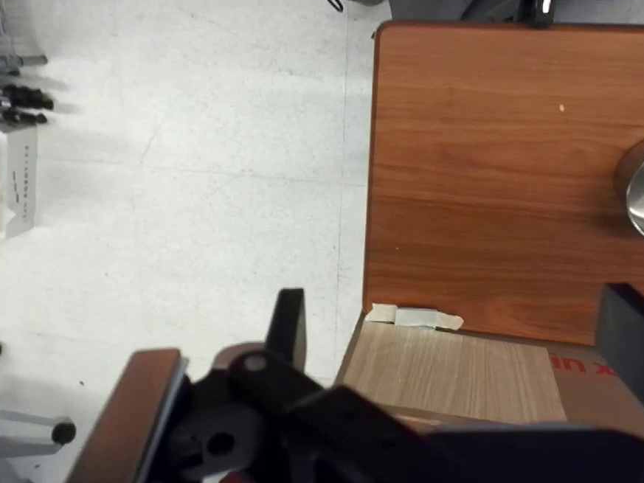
Q1. In terms of distance to the camera, which is greater: point 99,331 or point 531,55?
A1. point 99,331

Q2. How much distance separates the camera from point 16,234? Answer in metres.
A2. about 1.77 m

Q3. I'd like to know the distance between point 113,321 and point 99,331. Answer in metres.
A3. about 0.07 m

Q4. Answer this for the image: point 113,321 closer to the camera than point 530,95? Answer yes or no.
A4. no

Q5. Along the viewing direction, how far away is point 271,140? Answer in metres.
A5. about 1.49 m

Q6. Tell me the distance from the viewpoint to point 14,110. Answer in metres.
A6. about 1.59 m

Q7. Report the point-to-point distance between point 271,140 and point 530,95. Answer in metres.
A7. about 1.02 m

